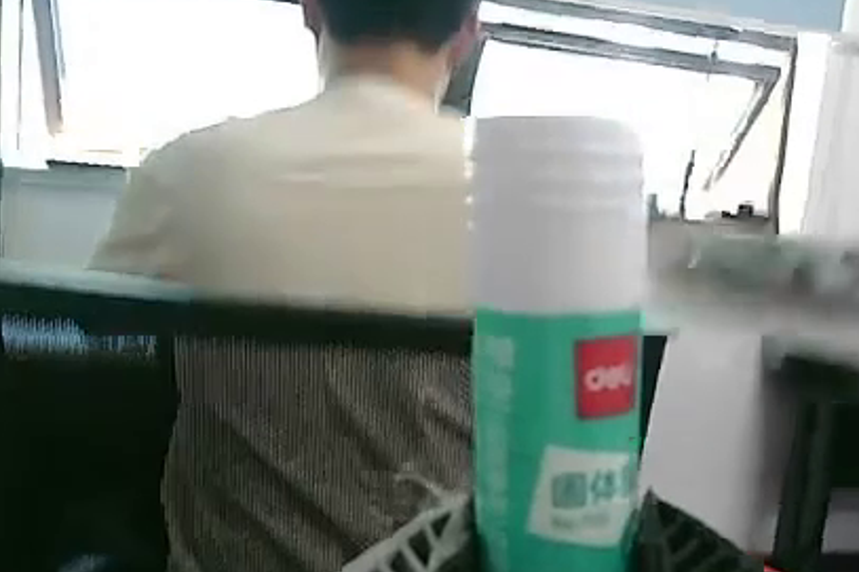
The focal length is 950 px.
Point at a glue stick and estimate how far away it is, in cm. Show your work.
Location: (558, 210)
Opposite edges: (475, 465), (636, 465)
Span in pixels = 636 - 475 = 161 px
True span: about 2.1 cm
Distance = focal length * true span / span in pixels = 950 * 2.1 / 161 = 12.4 cm
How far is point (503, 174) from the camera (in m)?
0.12
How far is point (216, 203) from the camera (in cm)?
71.3
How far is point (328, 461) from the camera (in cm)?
70.1
